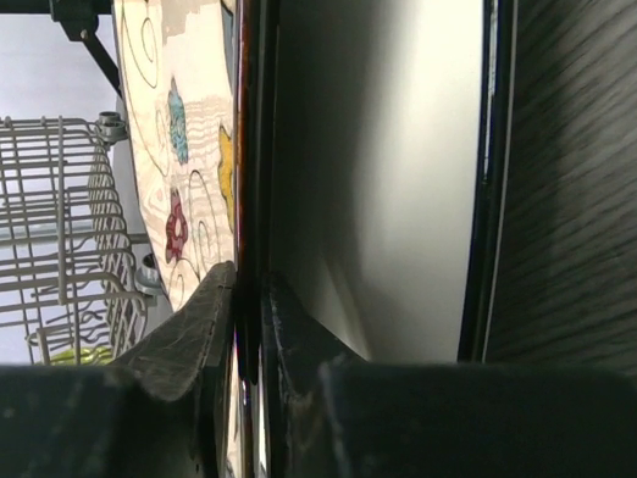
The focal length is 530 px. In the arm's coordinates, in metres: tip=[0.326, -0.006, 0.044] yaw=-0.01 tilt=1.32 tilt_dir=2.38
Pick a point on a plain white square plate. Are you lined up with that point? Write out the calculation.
Plain white square plate: at (383, 146)
Spot straight below the gripper: (325, 273)
Error right in the picture ≈ 0.031 m
Error up in the picture ≈ 0.038 m
Picture right, in the arm's axes = (cos(yaw), sin(yaw)) = (cos(-0.01), sin(-0.01)) = (1.000, -0.010)
Picture up, in the arm's axes = (-sin(yaw), cos(yaw)) = (0.010, 1.000)
Move = error right × picture right + error up × picture up = 0.031 × (1.000, -0.010) + 0.038 × (0.010, 1.000) = (0.031, 0.038) m
Goal = tip + move = (0.326, -0.006) + (0.031, 0.038) = (0.357, 0.032) m
Length of the move = √(0.031² + 0.038²) = 0.049 m
Lined up (within 0.02 m)? 0.049 ≥ 0.02, so no
